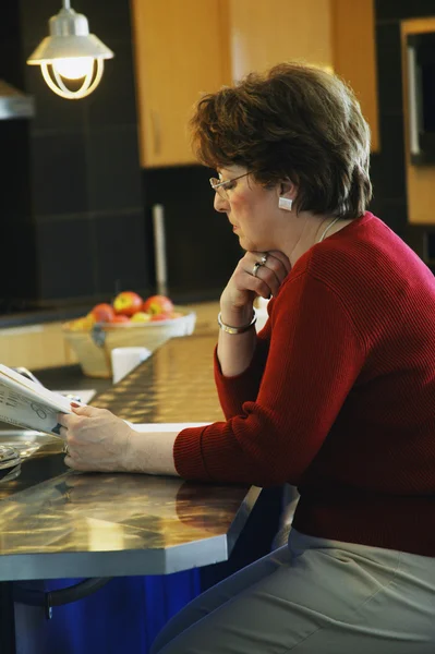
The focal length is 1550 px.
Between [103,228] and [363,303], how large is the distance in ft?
16.1

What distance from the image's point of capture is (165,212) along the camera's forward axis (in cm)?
752

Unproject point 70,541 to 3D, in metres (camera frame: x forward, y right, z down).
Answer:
(1.77, -0.17, 0.25)

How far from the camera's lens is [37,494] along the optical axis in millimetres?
2091

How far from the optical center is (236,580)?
2.24m

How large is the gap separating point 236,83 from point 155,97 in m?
4.69

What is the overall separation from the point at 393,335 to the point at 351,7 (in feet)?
17.0

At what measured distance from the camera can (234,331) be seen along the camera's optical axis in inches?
94.0

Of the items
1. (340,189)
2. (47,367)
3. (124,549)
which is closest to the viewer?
(124,549)

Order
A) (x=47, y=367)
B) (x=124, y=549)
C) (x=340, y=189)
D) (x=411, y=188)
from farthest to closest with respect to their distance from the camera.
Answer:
(x=411, y=188) → (x=47, y=367) → (x=340, y=189) → (x=124, y=549)

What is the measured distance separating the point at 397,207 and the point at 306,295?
531cm

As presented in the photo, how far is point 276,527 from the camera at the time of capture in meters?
3.54

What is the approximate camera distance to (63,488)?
2.12 m

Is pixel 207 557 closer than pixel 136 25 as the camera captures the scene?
Yes

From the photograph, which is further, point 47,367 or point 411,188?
point 411,188

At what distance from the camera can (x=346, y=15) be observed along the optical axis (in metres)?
6.97

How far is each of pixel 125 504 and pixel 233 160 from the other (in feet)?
1.66

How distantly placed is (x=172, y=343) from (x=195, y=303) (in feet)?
9.12

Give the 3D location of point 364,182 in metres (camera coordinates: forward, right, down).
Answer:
(2.18, 0.21, -0.20)

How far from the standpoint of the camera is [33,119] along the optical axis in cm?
651

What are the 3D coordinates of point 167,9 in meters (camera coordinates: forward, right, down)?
(6.73, -0.22, -1.38)

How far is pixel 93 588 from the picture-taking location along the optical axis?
7.49ft
